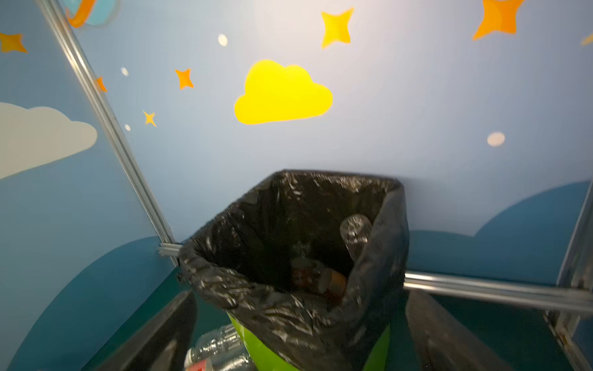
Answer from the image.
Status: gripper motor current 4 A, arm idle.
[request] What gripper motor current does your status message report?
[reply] 4 A
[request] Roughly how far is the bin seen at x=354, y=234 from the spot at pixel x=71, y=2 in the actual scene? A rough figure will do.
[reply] 893 mm
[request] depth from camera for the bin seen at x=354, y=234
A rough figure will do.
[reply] 394 mm
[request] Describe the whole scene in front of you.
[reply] A green bin with a black liner bag holds some discarded bottles, and a clear plastic bottle lies beside it. Behind it are blue panels printed with yellow and white clouds, orange and yellow stars, and white dots, with metal rails along their edges. Dark, blurry gripper fingers show at the bottom of the view.
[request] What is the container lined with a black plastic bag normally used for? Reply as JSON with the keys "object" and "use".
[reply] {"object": "trash bin", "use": "collecting rubbish"}
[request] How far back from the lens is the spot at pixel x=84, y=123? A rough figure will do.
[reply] 682 mm
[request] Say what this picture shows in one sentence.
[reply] A green bin lined with a black plastic bag stands in front of a blue wall decorated with clouds and stars, with bottles in and beside it.
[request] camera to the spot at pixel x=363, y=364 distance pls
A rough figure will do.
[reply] 301 mm
